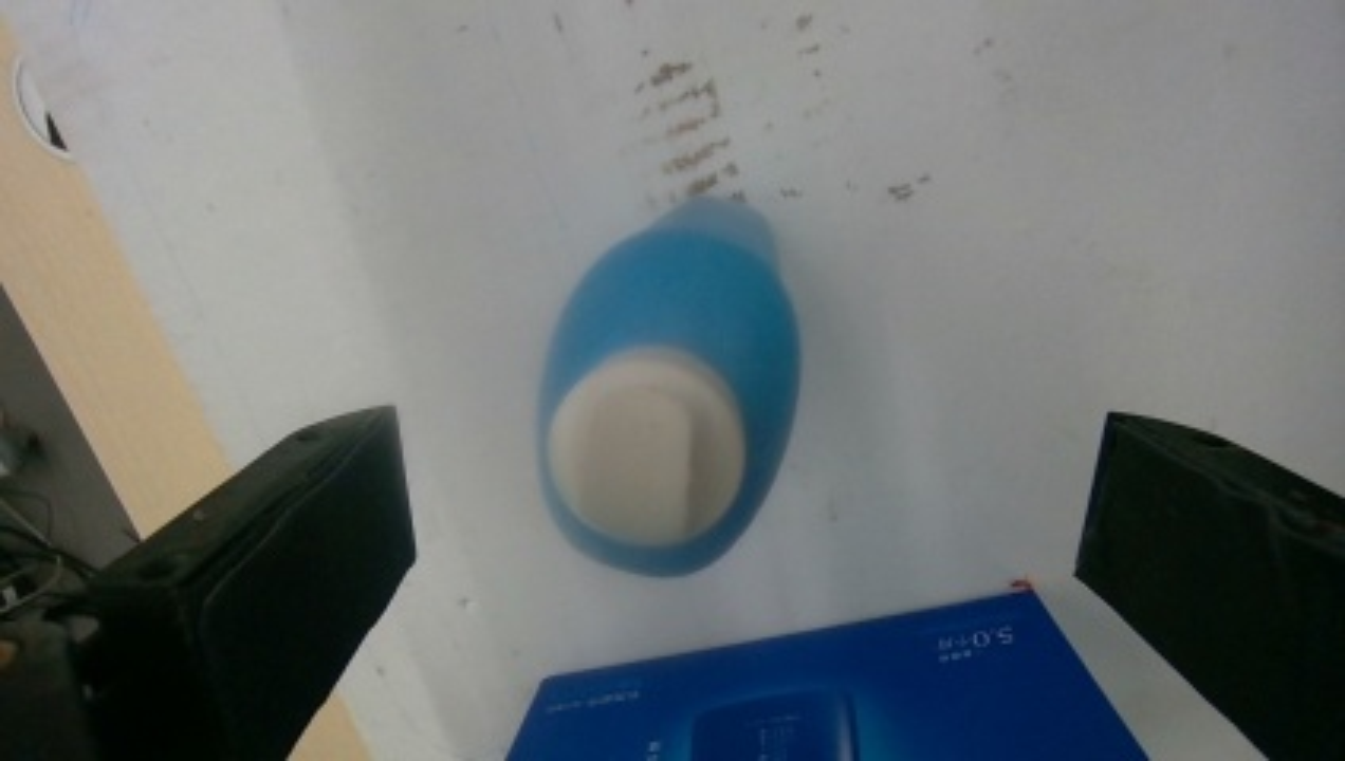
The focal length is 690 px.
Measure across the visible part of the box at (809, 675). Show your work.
Actual size ~ 23.0 cm
Edges: (572, 675), (1086, 675)
Size in the image = 1086 - 572 = 514 px
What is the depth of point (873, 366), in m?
0.29
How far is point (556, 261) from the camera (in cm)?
29.8
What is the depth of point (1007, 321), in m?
0.28
